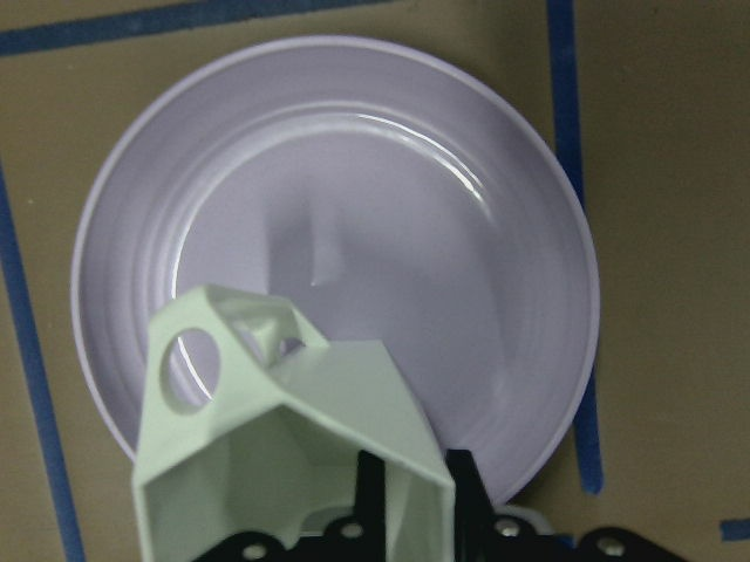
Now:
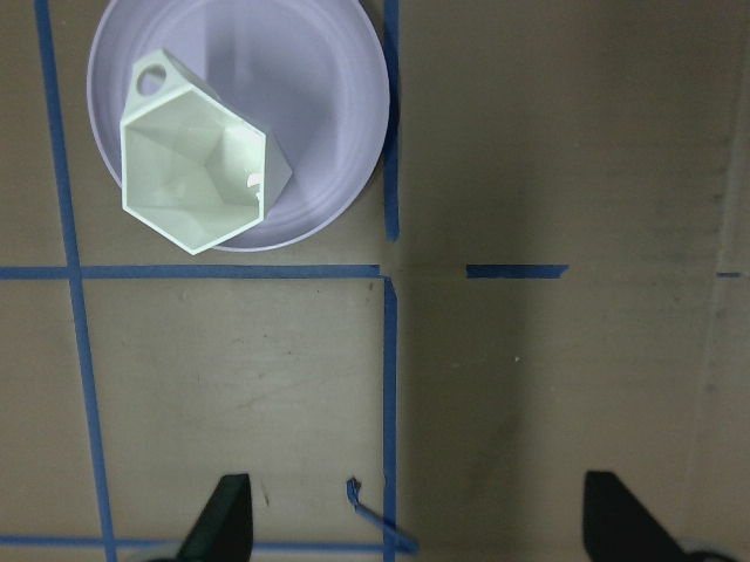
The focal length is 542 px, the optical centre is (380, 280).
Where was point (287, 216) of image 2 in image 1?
hidden
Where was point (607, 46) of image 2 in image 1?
out of view
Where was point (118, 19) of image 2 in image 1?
[116, 197]
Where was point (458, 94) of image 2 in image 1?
[696, 251]
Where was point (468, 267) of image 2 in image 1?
[724, 525]
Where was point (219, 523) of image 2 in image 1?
on the gripper
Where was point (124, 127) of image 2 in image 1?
[142, 486]
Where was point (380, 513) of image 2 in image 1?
out of view
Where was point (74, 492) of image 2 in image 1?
out of view
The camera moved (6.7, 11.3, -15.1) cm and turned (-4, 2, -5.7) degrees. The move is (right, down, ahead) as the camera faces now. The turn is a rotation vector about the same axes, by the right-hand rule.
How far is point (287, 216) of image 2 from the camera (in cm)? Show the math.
In image 1: hidden, so can't triangulate
Depth by eye ≈ 38.5 cm
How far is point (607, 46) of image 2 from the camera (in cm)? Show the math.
In image 1: out of view, so can't triangulate
Depth by eye ≈ 36.2 cm
